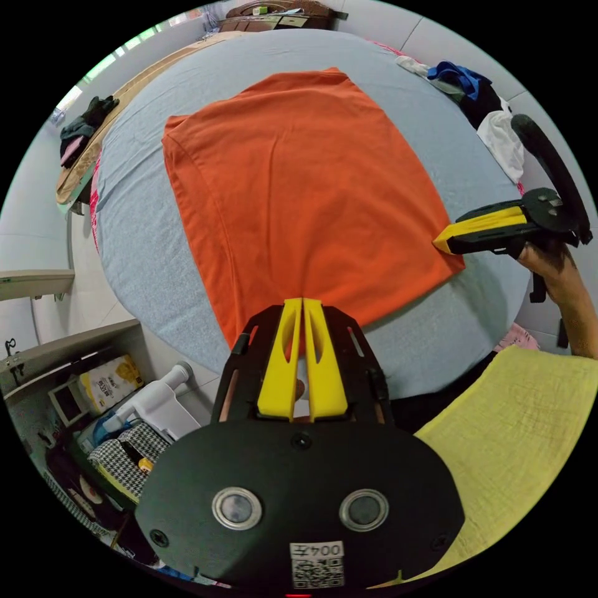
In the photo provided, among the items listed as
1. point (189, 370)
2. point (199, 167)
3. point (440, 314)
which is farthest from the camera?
point (189, 370)

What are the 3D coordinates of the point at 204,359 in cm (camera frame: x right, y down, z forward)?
(-14.1, 7.8, 22.0)

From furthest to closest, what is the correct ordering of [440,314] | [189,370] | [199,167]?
[189,370] → [440,314] → [199,167]

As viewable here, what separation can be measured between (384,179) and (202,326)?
1.095 feet

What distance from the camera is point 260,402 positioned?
6.2cm

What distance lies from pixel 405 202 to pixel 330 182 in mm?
115

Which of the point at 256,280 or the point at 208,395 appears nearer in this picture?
the point at 256,280

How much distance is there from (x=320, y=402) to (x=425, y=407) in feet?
1.049

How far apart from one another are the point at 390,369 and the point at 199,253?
319 mm

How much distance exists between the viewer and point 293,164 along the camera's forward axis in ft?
0.619

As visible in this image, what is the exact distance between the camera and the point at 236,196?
0.184m

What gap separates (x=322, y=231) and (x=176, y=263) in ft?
0.672

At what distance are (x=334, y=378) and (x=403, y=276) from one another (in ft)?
0.646

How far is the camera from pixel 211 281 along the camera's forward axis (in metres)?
0.200

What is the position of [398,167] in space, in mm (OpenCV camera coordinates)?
(149, -215, 200)

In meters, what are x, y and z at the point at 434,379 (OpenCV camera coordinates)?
(0.240, 0.138, 0.250)

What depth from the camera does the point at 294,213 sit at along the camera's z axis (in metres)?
0.196

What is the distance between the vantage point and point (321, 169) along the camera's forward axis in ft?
0.631

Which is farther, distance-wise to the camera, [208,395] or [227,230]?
[208,395]

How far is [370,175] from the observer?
19.8 cm

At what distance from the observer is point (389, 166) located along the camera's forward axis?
0.199m

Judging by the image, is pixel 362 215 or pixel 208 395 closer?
pixel 362 215

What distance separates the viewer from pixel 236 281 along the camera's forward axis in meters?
0.186
